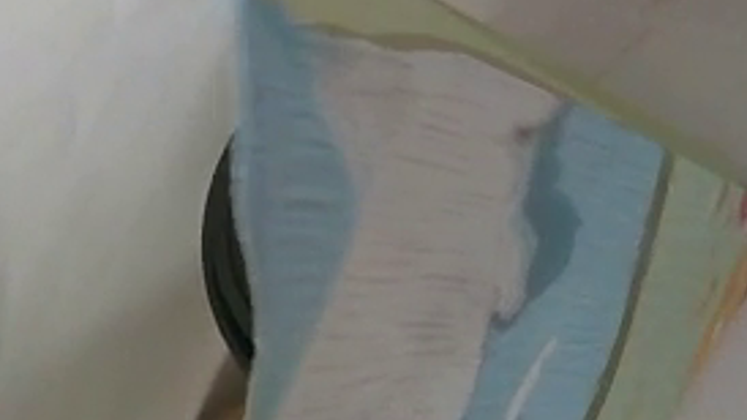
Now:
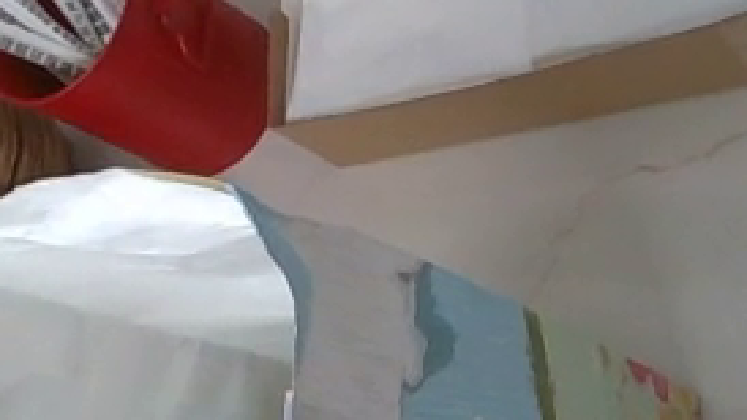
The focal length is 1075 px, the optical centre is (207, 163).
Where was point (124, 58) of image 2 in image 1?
out of view
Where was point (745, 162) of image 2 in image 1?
out of view
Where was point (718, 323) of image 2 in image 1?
out of view
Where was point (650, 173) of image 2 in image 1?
out of view
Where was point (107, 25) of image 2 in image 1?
out of view
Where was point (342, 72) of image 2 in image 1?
out of view
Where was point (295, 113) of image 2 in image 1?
out of view
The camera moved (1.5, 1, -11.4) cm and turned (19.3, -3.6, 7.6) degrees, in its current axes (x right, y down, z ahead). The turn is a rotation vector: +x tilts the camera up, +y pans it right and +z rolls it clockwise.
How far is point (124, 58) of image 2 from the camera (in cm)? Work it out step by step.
Match in image 1: out of view, so can't triangulate
Depth by eye ≈ 45.9 cm
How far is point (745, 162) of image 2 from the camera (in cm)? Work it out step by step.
Match in image 1: out of view, so can't triangulate
Depth by eye ≈ 38.6 cm
